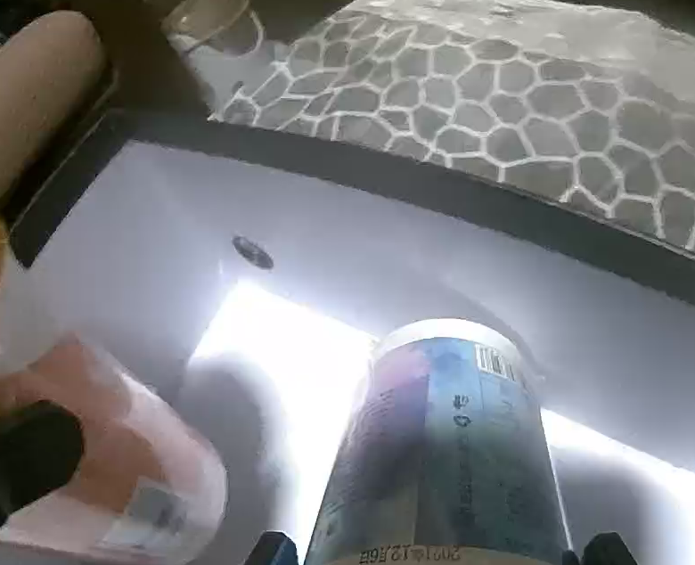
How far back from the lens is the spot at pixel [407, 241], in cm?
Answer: 14.6 centimetres.
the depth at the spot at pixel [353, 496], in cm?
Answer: I'd estimate 10.8 centimetres.
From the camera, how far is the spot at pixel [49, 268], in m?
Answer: Around 0.179 metres.
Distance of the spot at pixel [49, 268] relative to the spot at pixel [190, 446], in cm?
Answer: Approximately 8.4 centimetres.
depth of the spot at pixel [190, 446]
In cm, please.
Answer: Roughly 16.4 centimetres.
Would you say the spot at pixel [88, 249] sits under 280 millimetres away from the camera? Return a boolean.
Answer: true
